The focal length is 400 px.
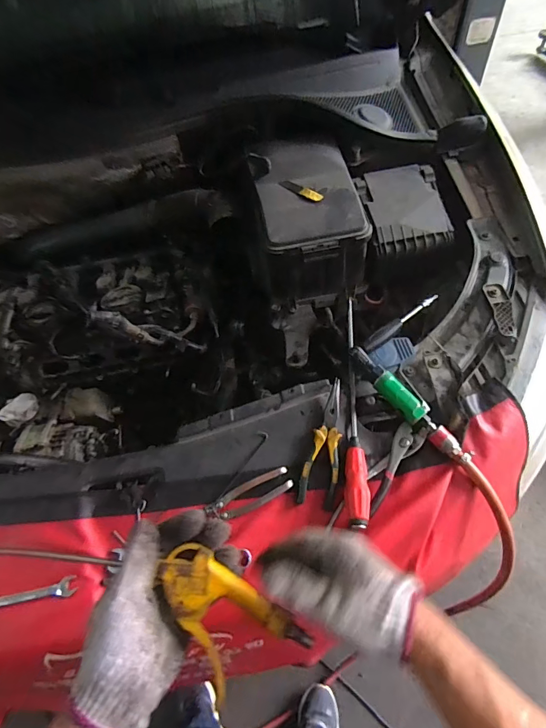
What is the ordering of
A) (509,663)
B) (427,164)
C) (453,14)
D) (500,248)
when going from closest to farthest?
(500,248) < (427,164) < (509,663) < (453,14)

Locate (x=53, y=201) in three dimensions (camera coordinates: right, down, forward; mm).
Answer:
(-542, -403, 996)

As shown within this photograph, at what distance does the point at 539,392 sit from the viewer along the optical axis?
0.73 m

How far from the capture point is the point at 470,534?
0.63 metres

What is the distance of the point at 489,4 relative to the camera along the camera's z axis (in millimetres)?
1711

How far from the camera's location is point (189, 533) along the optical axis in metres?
0.36

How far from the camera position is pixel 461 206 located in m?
0.80

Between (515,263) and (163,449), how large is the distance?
0.71 metres

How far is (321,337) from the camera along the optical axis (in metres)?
0.96

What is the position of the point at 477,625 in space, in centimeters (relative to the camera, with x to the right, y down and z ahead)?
(62.3, 79.5, 119.5)

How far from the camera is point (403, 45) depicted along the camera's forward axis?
94.7cm

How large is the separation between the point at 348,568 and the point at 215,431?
0.34m

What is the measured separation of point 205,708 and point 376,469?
975mm

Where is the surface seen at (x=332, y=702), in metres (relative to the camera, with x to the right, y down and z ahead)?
(0.170, 0.948, 1.120)

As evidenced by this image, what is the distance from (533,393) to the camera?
72.9 cm

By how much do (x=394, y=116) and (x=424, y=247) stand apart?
346 mm

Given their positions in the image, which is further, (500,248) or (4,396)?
(4,396)

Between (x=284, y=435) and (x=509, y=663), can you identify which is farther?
(x=509, y=663)

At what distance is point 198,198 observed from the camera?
858 millimetres

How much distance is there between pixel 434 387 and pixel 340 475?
0.21 meters

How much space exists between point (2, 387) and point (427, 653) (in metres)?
0.97

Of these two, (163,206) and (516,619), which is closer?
(163,206)

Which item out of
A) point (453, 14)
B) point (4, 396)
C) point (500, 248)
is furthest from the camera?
point (453, 14)
